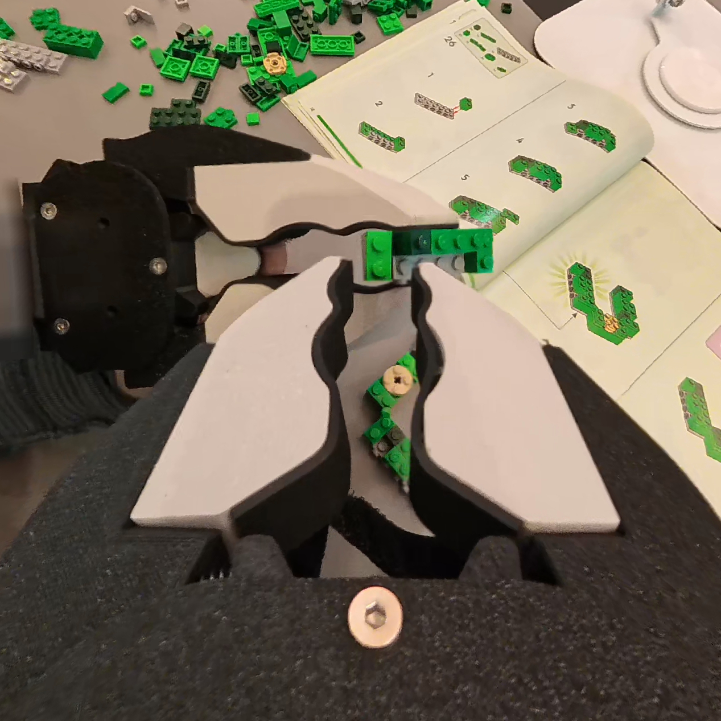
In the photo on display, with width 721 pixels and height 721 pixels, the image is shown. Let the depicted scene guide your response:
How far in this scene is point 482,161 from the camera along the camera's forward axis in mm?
279

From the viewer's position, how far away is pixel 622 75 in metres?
0.317

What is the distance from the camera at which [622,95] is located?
312 millimetres

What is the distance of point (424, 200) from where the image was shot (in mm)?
152

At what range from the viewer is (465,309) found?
4.04 inches

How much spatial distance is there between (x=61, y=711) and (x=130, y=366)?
13.4cm

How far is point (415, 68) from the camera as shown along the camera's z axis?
1.026ft

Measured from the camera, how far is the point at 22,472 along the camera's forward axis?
0.834 ft

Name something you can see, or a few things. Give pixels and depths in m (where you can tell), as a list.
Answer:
- open instruction booklet (603, 256): 0.286 m
- grey plate (443, 266)
- bright green brick (378, 256): 0.145 m

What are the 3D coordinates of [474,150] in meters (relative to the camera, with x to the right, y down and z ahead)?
(0.077, -0.142, 0.285)

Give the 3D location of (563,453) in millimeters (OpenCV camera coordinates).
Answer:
(32, 14, 73)

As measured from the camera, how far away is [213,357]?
0.301ft
